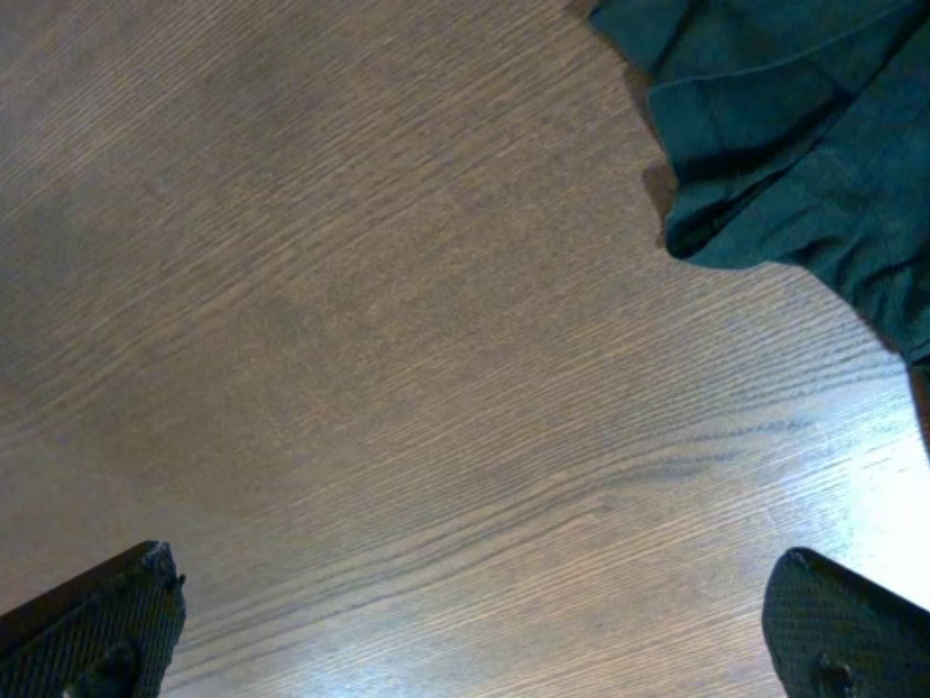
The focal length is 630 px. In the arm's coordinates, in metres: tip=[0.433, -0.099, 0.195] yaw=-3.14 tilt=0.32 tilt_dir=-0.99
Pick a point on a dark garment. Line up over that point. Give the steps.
Dark garment: pixel (876, 125)
Going straight down, the gripper lands at: (552, 352)
Offset right in the image ≈ 0.122 m
Offset up in the image ≈ 0.096 m
Image right, in the arm's axes = (cos(yaw), sin(yaw)) = (cos(-3.14), sin(-3.14)) = (-1.000, -0.002)
Image up, in the arm's axes = (-sin(yaw), cos(yaw)) = (0.002, -1.000)
Move = offset right * image right + offset up * image up = 0.122 * (-1.000, -0.002) + 0.096 * (0.002, -1.000) = (-0.122, -0.096) m
New position = tip + move = (0.433, -0.099) + (-0.122, -0.096) = (0.311, -0.195) m
Distance to move = sqrt((-0.122)^2 + (-0.096)^2) = 0.155 m
Lined up before moving (within 0.02 m)? 0.155 >= 0.02, so no
